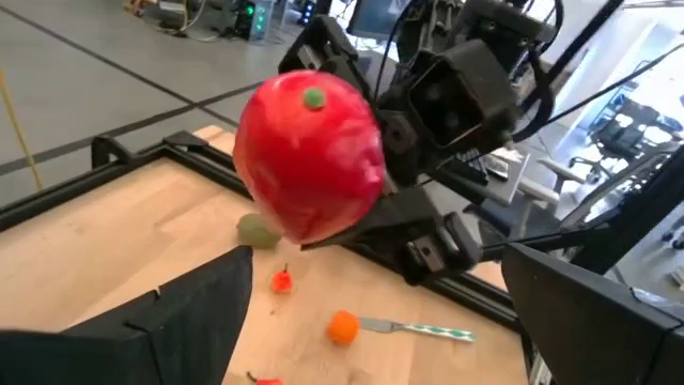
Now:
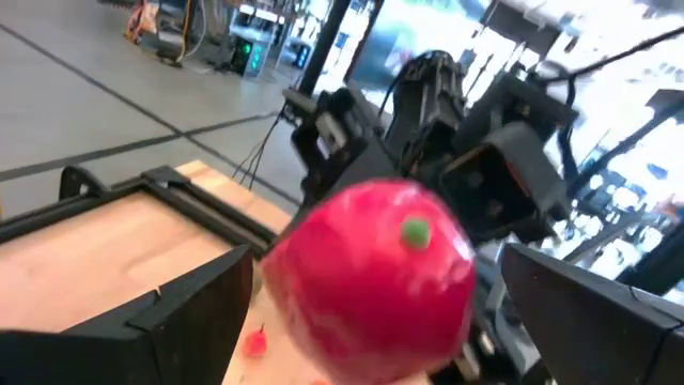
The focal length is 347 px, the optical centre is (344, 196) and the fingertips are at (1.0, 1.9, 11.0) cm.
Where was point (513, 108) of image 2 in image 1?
[479, 26]
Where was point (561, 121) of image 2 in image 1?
[528, 36]
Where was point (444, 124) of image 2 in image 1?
[426, 53]
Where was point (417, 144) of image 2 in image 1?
[406, 76]
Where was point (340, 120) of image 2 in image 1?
[320, 51]
